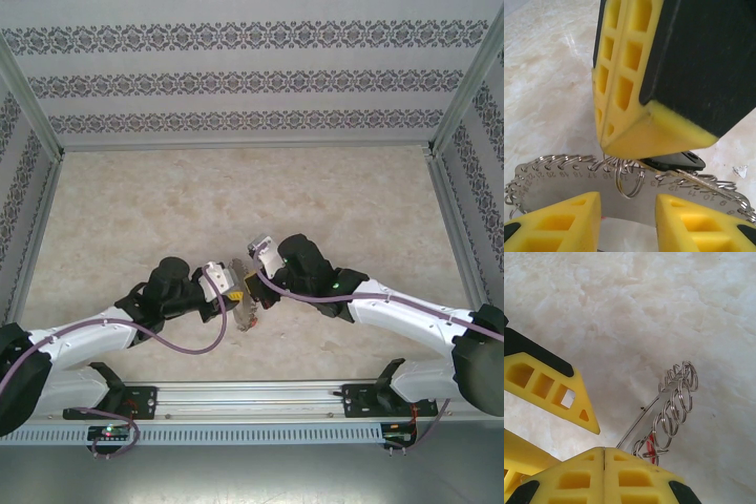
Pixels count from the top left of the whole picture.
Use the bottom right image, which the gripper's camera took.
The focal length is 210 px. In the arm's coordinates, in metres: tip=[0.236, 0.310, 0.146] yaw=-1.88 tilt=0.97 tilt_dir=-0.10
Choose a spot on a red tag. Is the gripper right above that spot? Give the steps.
Red tag: pixel (650, 444)
Spot straight below the gripper: (644, 474)
Error right in the picture ≈ 0.009 m
Error up in the picture ≈ 0.028 m
Picture right, in the arm's axes = (cos(yaw), sin(yaw)) = (cos(-1.88), sin(-1.88)) = (-0.304, -0.953)
Picture up, in the arm's axes = (-sin(yaw), cos(yaw)) = (0.953, -0.304)
Move = error right * picture right + error up * picture up = 0.009 * (-0.304, -0.953) + 0.028 * (0.953, -0.304) = (0.024, -0.017) m
Target = tip + move = (0.236, 0.310) + (0.024, -0.017) = (0.260, 0.293) m
Length of the move = sqrt(0.024^2 + (-0.017)^2) = 0.029 m
Lined up (within 0.02 m)? 0.029 >= 0.02, so no
